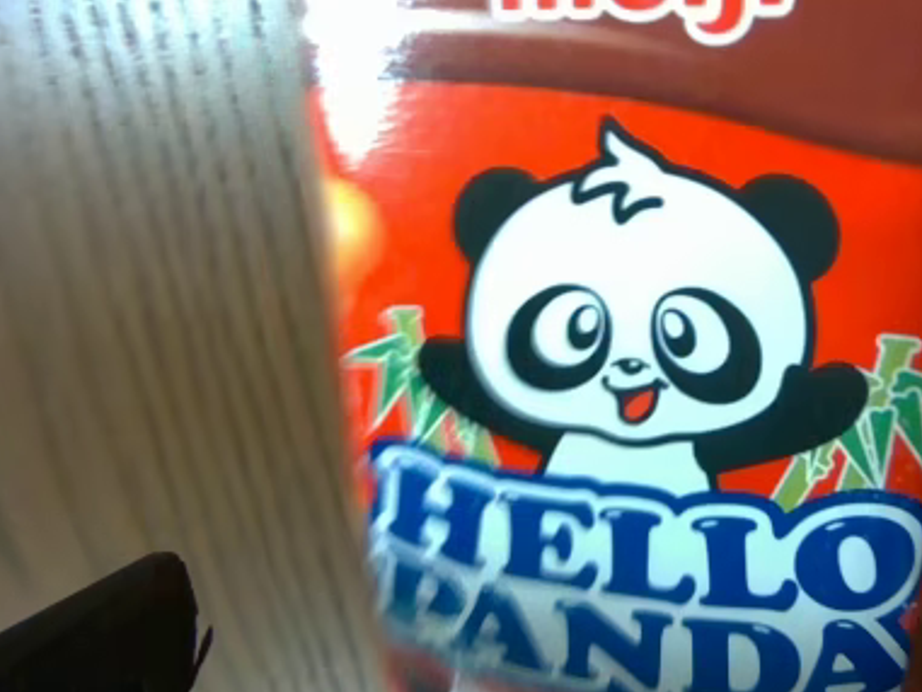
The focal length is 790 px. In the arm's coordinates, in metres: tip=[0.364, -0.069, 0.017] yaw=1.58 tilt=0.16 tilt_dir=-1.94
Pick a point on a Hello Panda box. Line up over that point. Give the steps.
Hello Panda box: pixel (669, 378)
Spot straight below the gripper: (562, 613)
Offset right in the image ≈ 0.011 m
Offset up in the image ≈ 0.036 m
Image right, in the arm's axes = (cos(yaw), sin(yaw)) = (cos(1.58), sin(1.58)) = (-0.009, 1.000)
Image up, in the arm's axes = (-sin(yaw), cos(yaw)) = (-1.000, -0.009)
Move = offset right · image right + offset up · image up = 0.011 · (-0.009, 1.000) + 0.036 · (-1.000, -0.009) = (-0.036, 0.011) m
New position = tip + move = (0.364, -0.069) + (-0.036, 0.011) = (0.328, -0.058) m
Length of the move = √((-0.036)² + 0.011²) = 0.038 m
Lined up before moving (within 0.02 m)? 0.038 ≥ 0.02, so no
